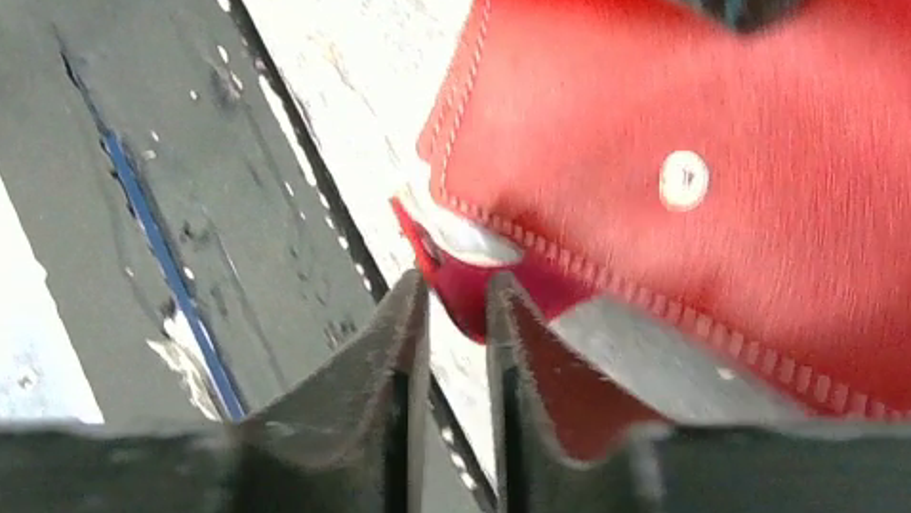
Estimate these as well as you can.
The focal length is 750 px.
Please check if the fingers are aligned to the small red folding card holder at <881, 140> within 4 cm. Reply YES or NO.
NO
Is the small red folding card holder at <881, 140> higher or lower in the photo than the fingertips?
higher
